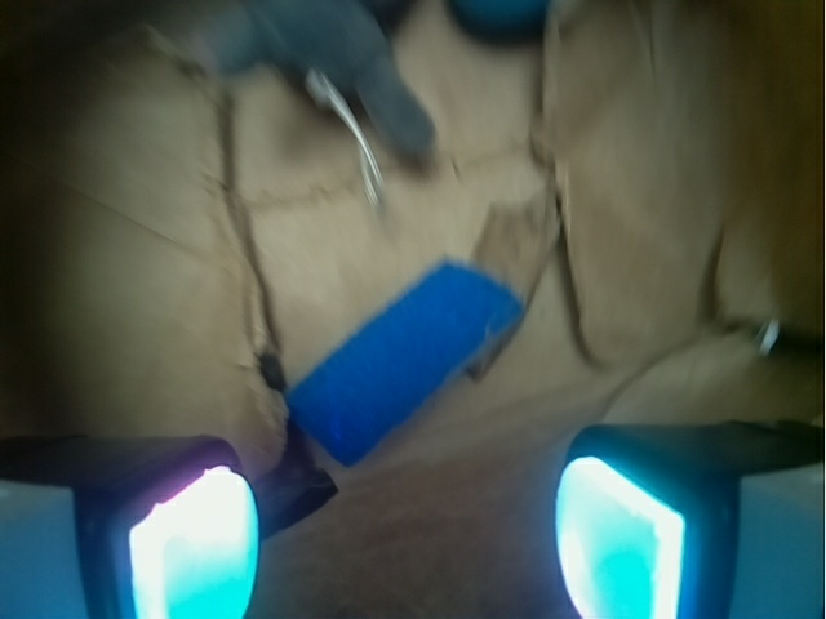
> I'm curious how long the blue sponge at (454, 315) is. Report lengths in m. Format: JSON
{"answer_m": 0.065}
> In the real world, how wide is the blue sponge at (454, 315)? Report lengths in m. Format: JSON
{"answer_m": 0.026}
